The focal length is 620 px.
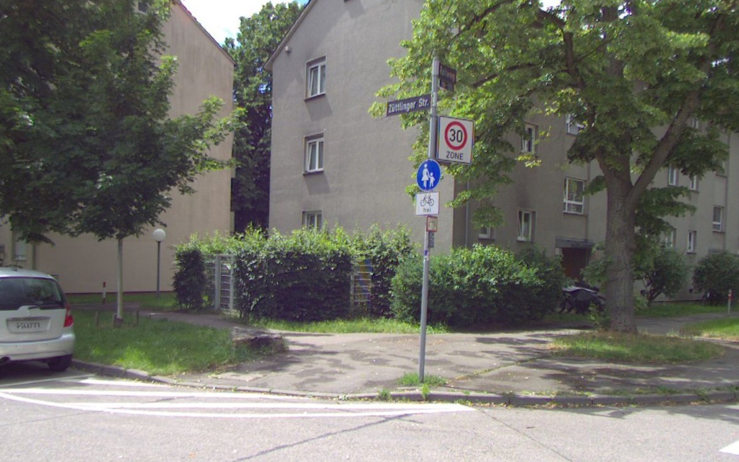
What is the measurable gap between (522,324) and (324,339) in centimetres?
631

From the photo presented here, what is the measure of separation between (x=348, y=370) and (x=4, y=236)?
23942mm

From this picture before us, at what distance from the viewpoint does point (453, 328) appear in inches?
597

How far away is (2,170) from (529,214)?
16.1 m

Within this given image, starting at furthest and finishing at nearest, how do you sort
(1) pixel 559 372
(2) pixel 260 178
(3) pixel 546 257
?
1. (2) pixel 260 178
2. (3) pixel 546 257
3. (1) pixel 559 372

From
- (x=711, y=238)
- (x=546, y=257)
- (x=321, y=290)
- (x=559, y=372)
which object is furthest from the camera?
(x=711, y=238)

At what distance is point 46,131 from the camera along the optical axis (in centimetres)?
1193

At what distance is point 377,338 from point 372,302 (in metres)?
6.00

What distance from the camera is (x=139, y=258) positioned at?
27.7m

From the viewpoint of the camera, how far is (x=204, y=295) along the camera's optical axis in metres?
19.0

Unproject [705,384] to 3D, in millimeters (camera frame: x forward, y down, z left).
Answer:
(8507, 1924, -4280)

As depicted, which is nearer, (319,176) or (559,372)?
(559,372)

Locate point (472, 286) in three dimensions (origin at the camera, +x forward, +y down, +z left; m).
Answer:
(15.46, 1.33, -2.46)

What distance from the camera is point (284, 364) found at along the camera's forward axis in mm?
9680

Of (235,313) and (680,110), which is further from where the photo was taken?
(235,313)

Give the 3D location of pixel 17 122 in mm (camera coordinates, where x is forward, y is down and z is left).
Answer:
(11506, -2080, 6926)

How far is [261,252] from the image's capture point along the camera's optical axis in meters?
15.2

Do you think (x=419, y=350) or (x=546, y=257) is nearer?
(x=419, y=350)

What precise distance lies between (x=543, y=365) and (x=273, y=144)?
17.7m

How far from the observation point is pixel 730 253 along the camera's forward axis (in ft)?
91.1

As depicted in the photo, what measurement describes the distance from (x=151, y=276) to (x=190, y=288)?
1118 cm

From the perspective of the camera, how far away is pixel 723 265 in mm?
27534

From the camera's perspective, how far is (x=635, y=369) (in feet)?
31.4
